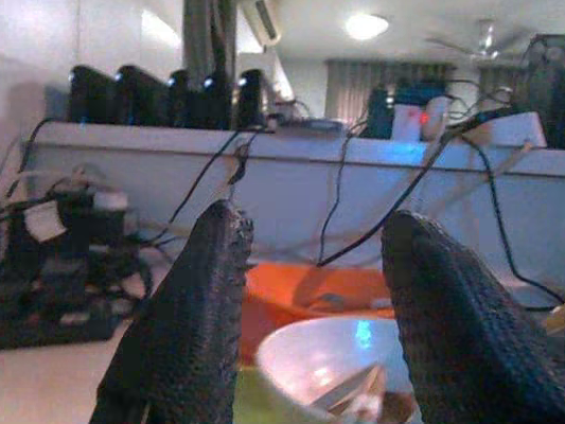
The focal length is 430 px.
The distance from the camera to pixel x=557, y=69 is 0.70 m.
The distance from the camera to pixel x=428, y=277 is 0.08 m.
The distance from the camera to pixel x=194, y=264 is 0.07 m.
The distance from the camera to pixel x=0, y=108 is 0.67 m.
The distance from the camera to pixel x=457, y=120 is 0.67 m.
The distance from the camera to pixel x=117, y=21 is 0.98 m.
